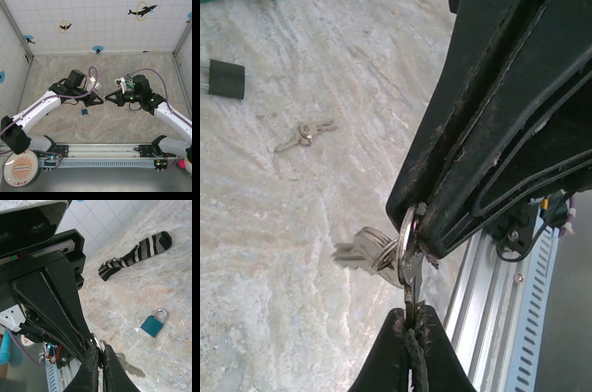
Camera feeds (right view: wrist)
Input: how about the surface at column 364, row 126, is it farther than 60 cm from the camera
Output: no
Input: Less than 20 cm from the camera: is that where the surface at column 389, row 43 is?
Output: no
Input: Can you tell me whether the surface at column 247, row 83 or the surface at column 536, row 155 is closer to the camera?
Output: surface at column 536, row 155
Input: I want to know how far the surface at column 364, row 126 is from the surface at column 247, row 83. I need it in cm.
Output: 11.9
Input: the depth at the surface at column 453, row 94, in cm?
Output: 7.5
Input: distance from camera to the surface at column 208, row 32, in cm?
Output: 33.6
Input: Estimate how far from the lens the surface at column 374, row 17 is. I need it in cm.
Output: 45.2
